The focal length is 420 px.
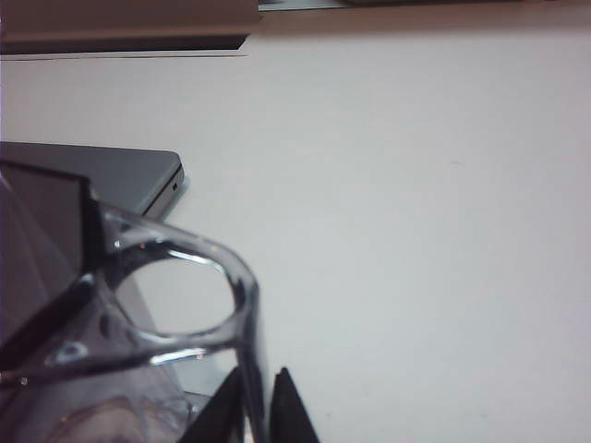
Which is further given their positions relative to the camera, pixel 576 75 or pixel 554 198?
pixel 576 75

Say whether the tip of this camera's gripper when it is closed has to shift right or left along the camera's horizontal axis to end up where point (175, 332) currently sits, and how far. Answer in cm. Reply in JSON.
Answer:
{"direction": "left", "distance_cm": 4.6}

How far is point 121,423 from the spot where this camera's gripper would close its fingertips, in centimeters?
9.1

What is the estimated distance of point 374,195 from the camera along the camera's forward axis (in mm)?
245

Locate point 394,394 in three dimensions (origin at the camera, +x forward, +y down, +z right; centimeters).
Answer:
(15.6, 6.4, 3.5)

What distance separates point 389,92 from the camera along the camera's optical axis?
34.1 centimetres

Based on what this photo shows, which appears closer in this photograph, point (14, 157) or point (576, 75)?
point (14, 157)

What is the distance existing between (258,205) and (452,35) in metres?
0.307

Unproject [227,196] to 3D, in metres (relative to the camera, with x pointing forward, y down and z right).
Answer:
(0.256, -0.015, -0.045)

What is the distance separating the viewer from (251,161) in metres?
0.282

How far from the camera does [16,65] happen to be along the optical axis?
1.559ft

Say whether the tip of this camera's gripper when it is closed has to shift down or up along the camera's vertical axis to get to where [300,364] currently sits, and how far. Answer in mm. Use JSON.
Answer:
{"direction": "down", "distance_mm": 20}

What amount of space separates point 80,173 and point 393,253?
0.612 ft

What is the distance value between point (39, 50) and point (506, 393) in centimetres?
59.7

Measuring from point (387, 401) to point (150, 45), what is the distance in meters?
0.473

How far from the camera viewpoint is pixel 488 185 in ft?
0.793

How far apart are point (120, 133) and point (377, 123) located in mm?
197

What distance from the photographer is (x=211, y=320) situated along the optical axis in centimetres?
18.8

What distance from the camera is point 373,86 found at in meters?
0.353

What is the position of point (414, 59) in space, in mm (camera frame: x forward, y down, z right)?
(388, -148, 104)

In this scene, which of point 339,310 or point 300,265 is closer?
point 339,310

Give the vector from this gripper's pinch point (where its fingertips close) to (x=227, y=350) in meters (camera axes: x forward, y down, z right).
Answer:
(0.079, 0.017, -0.021)

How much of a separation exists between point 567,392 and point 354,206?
0.130m

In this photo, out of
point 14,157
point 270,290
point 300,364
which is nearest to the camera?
point 300,364

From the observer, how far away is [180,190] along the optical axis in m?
0.263

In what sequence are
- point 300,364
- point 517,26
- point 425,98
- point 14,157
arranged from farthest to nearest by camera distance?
1. point 517,26
2. point 425,98
3. point 14,157
4. point 300,364

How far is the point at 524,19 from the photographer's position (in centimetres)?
44.1
